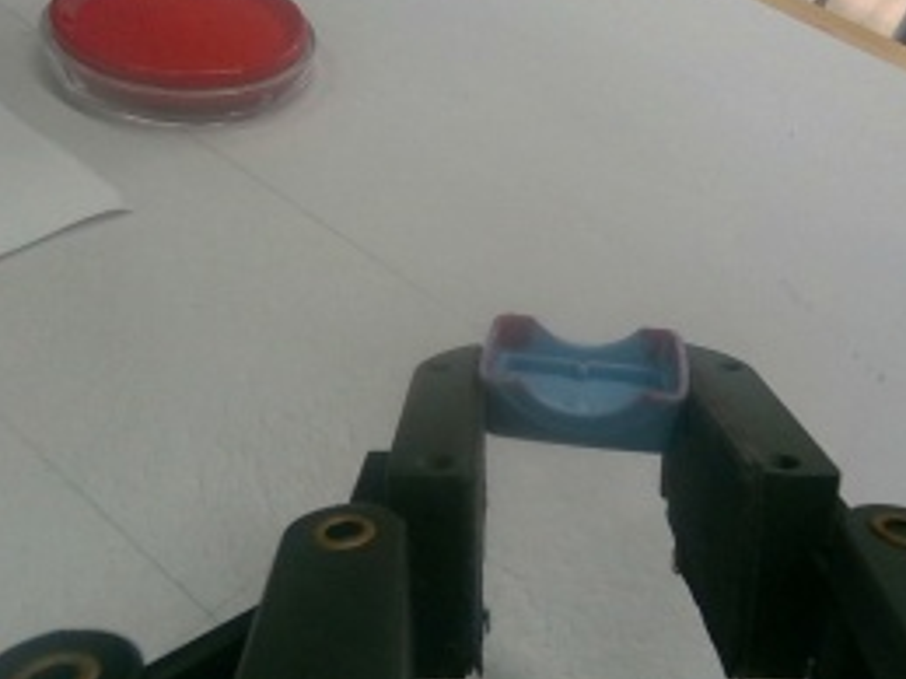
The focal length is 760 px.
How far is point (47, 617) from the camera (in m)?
0.13
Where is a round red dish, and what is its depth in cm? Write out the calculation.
Location: (180, 40)
Edge pixels: (50, 38), (309, 38)
Apparent span = 309 - 50 = 259 px
True span ≈ 7.3 cm
Depth = focal length · true span / apparent span = 760 · 7.3 / 259 = 21.4 cm
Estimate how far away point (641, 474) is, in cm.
17.3
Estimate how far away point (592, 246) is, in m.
0.23
